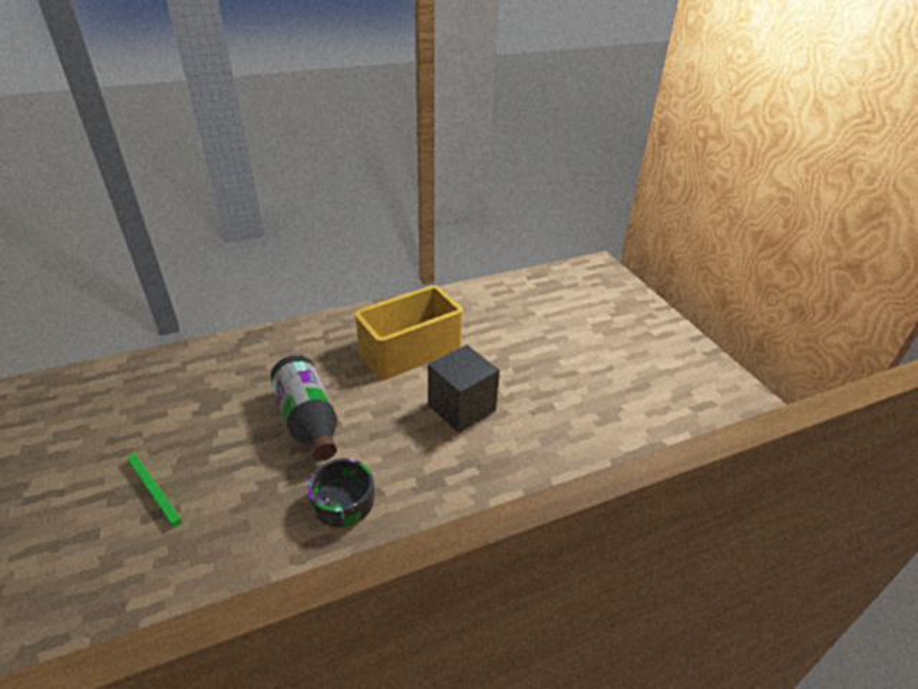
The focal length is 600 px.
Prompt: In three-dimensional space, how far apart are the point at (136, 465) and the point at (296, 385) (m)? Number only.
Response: 0.21

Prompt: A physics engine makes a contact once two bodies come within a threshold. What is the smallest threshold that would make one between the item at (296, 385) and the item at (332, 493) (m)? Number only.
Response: 0.02

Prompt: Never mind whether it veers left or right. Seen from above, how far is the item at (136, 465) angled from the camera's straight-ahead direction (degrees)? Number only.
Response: 45

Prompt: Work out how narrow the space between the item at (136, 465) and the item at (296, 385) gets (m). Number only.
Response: 0.15

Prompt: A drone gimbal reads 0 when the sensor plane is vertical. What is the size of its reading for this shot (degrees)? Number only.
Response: 39

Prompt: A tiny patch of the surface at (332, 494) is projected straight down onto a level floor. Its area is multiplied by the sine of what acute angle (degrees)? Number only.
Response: 90

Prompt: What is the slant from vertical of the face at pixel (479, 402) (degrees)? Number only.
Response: 0

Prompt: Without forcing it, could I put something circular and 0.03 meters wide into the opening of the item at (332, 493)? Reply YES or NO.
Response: YES

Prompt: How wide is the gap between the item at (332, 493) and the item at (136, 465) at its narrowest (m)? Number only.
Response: 0.14

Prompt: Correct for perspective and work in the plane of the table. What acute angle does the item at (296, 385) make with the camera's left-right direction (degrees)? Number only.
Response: 64

